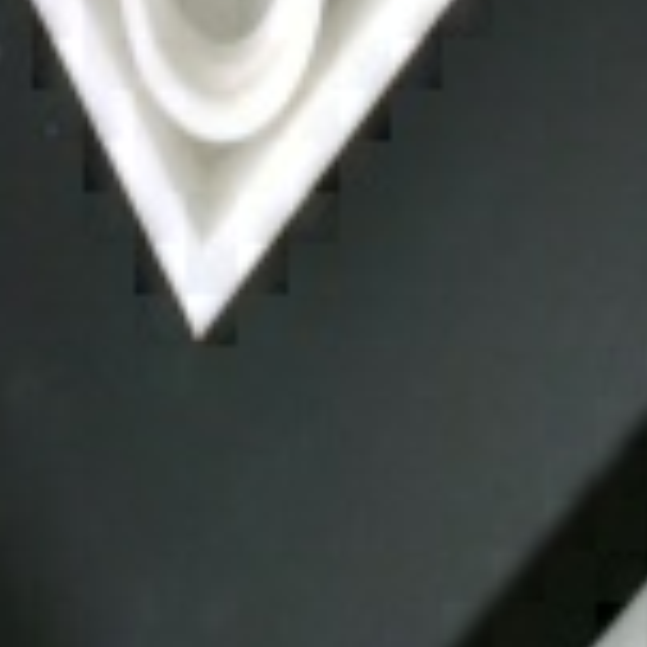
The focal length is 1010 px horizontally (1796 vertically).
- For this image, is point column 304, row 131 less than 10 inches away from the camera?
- yes
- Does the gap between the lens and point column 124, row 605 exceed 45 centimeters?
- no
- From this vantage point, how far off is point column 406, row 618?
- 21.1 centimeters
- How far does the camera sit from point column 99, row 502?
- 19.8 centimeters
